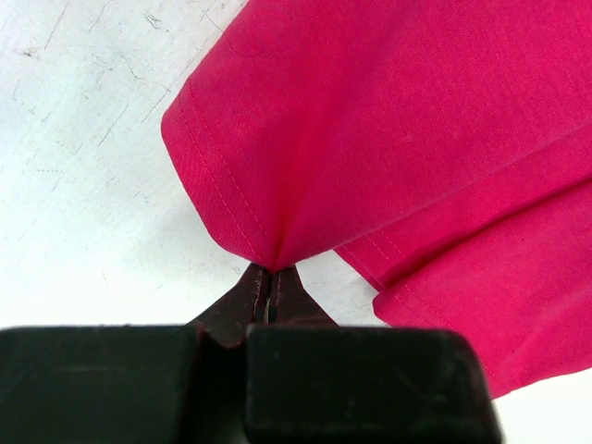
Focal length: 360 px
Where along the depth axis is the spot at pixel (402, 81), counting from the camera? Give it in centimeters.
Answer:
I'd say 11.2 cm.
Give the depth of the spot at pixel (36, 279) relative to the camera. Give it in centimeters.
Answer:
Around 25.3 cm.
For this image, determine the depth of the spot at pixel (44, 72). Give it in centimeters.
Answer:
The depth is 16.0 cm.
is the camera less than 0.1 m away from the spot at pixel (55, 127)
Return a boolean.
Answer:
False
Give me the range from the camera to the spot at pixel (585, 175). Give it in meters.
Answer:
Roughly 0.136 m.
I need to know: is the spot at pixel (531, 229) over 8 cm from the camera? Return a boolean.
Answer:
True
